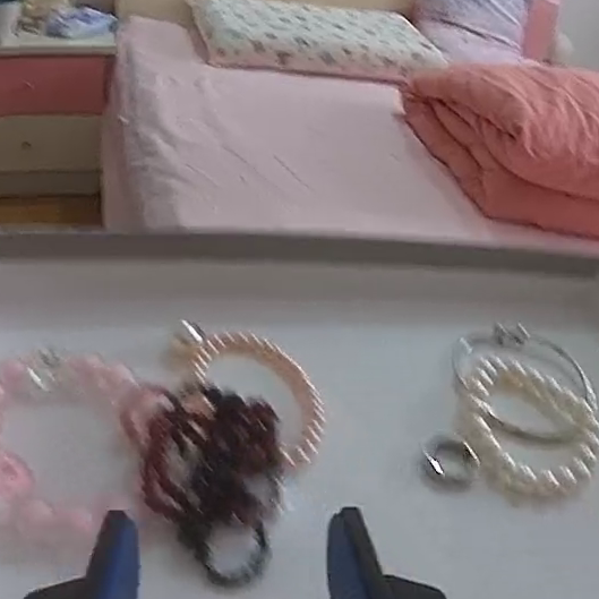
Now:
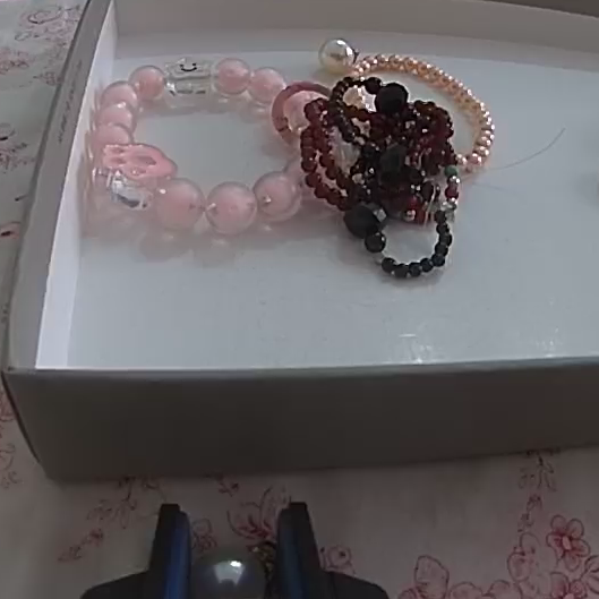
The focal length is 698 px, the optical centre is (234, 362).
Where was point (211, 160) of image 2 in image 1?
[65, 463]
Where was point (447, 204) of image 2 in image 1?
[268, 508]
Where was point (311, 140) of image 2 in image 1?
[150, 460]
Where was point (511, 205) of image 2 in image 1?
[331, 499]
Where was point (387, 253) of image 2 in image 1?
[212, 563]
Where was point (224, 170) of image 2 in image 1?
[76, 476]
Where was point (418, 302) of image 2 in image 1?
out of view
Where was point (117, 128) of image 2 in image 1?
out of view
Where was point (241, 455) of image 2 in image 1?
out of view
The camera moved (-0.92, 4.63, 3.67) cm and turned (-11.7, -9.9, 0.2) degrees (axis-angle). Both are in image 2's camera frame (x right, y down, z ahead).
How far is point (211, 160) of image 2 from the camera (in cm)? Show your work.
Same point in image 1: (65, 463)
Lens distortion: too large to triangulate
Depth ≈ 20.5 cm
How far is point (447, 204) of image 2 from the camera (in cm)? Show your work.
Same point in image 1: (268, 508)
Lens distortion: too large to triangulate
Depth ≈ 18.7 cm
